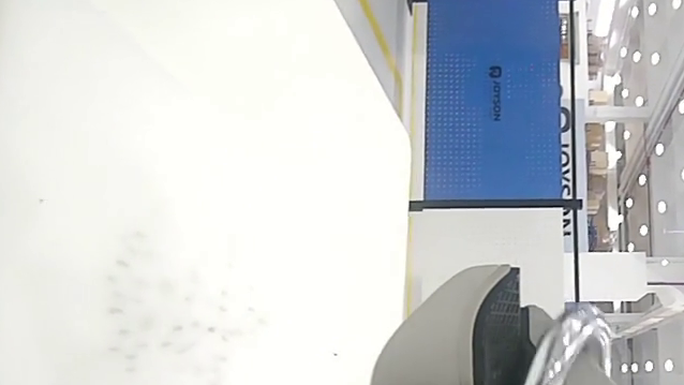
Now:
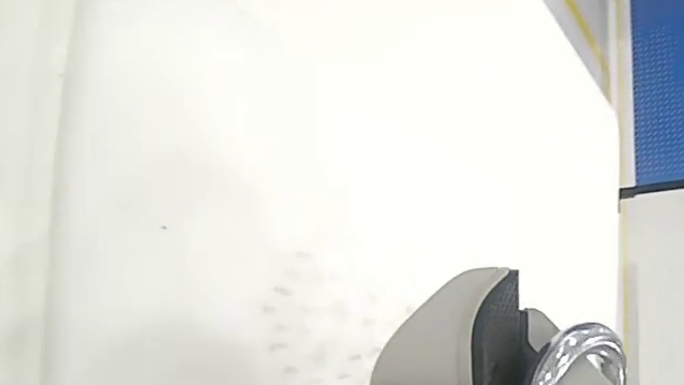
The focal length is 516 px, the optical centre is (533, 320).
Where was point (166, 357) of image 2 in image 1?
[27, 312]
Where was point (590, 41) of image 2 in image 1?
[384, 51]
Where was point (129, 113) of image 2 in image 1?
[14, 103]
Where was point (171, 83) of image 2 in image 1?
[47, 81]
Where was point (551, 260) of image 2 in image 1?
[347, 262]
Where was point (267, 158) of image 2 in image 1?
[116, 150]
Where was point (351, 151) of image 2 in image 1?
[183, 150]
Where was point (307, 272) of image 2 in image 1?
[142, 251]
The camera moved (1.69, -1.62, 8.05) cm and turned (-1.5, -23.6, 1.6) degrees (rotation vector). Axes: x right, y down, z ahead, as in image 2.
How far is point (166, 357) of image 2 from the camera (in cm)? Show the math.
Same point in image 1: (27, 312)
Lens distortion: too large to triangulate
Depth: about 16.1 cm
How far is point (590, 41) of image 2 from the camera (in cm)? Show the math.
Same point in image 1: (384, 51)
Lens distortion: small
Corrected for the turn = (384, 51) rotated by (1.5, 23.6, -1.6) degrees = (593, 44)
Disparity in x = 593 - 590 = 3 px, too small to triangulate
Depth: about 294.3 cm
